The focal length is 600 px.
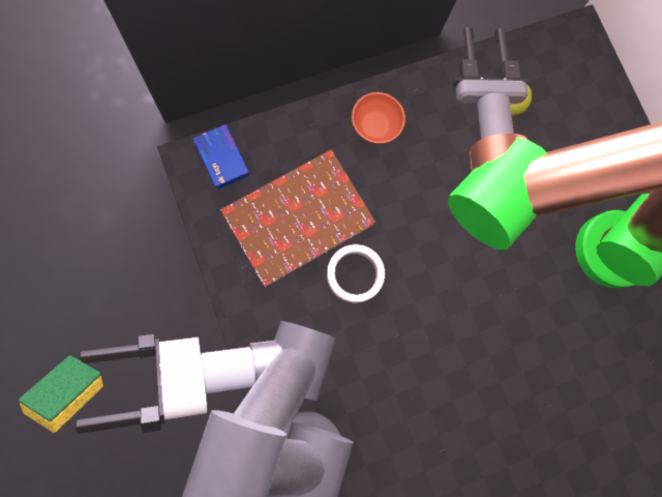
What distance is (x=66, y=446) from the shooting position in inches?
64.05

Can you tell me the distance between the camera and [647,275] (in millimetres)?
961

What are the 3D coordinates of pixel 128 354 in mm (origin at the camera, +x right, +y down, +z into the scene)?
(-298, 156, 874)

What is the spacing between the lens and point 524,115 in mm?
1132

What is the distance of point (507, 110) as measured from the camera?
0.833 meters

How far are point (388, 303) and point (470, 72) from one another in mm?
408

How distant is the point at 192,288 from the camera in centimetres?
173.1

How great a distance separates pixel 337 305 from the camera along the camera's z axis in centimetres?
103.9

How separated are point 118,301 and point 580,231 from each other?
1.245 m

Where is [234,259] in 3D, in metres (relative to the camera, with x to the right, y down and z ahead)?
(-0.169, 0.019, 1.039)

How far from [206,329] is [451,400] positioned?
2.922ft

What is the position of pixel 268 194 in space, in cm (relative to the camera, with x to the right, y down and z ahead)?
(-11.0, -9.5, 104.0)

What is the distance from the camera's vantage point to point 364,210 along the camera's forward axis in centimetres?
104.9

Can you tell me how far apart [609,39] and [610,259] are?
0.466 metres

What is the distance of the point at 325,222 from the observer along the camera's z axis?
103.9 centimetres

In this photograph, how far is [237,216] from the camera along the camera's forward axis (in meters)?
1.029

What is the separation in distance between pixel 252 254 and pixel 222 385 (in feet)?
0.828

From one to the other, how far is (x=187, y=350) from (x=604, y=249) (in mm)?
691
